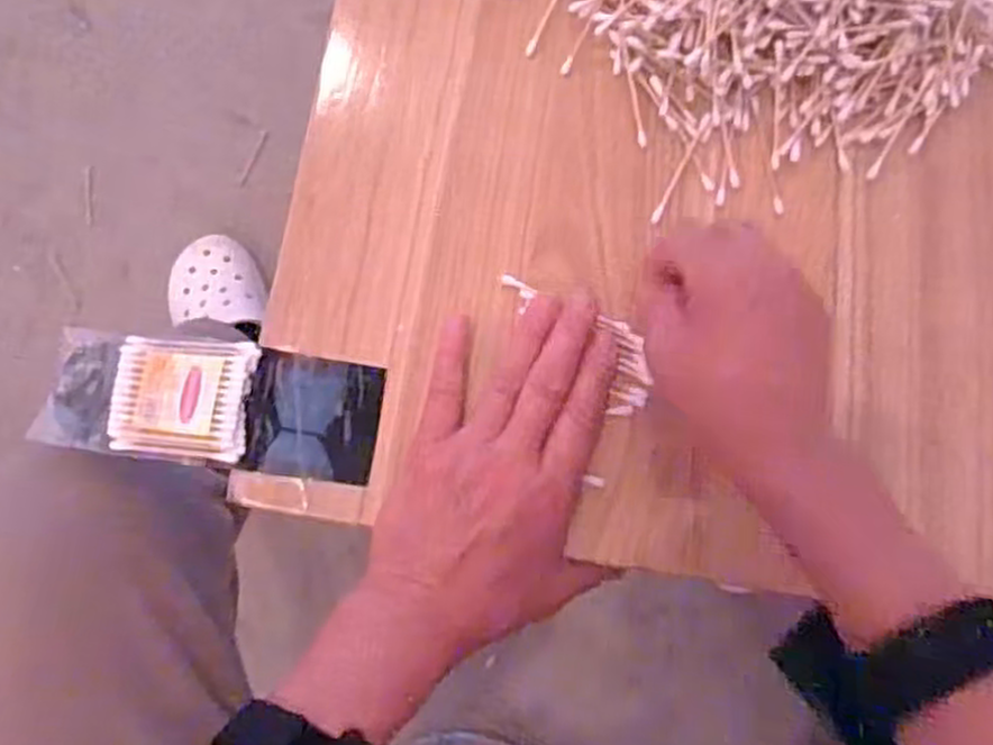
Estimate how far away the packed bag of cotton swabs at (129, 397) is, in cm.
44.4
